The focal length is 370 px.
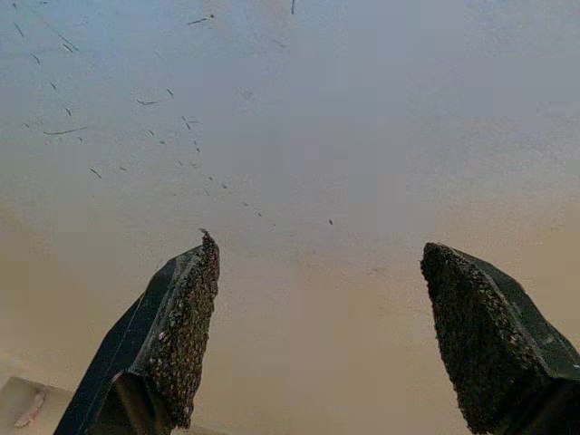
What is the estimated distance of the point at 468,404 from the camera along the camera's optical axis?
0.279 feet

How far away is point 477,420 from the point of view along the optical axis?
0.08 meters

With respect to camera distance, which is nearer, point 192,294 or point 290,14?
point 192,294

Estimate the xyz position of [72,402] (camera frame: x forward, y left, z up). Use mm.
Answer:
(64, 38, -33)

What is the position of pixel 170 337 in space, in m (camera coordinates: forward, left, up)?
(0.075, 0.024, -0.025)

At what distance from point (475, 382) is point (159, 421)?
0.228ft

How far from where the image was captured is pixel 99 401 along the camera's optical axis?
62 mm

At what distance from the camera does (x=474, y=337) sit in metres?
0.08

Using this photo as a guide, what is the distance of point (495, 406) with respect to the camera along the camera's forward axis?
75 millimetres

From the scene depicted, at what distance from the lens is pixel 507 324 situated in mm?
74

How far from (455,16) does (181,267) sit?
12.8cm

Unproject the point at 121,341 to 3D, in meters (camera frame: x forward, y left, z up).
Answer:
(0.070, 0.032, -0.025)

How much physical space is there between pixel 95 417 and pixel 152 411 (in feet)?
0.05

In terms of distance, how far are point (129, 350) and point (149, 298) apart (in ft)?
0.04

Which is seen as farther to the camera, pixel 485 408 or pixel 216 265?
pixel 216 265

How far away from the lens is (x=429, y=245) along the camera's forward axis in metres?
0.11

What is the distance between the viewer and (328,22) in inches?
5.64

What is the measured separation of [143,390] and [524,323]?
7.5 centimetres

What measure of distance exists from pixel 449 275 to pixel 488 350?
2.3 centimetres

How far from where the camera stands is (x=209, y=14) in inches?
5.98

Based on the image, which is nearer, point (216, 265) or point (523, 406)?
point (523, 406)
